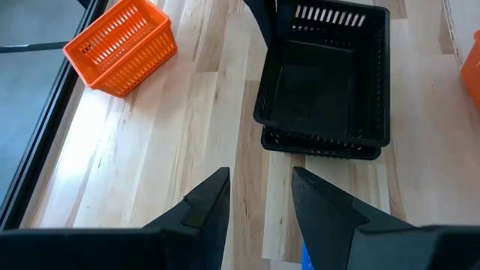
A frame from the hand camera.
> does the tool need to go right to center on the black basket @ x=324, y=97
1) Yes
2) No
1)
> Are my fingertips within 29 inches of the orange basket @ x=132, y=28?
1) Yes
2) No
1)
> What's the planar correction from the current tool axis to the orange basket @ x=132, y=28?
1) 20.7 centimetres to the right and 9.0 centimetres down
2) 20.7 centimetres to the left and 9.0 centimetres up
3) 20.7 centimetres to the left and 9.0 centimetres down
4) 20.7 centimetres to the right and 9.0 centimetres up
2)
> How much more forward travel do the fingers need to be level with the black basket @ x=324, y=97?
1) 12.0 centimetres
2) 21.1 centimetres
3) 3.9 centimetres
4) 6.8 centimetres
2)
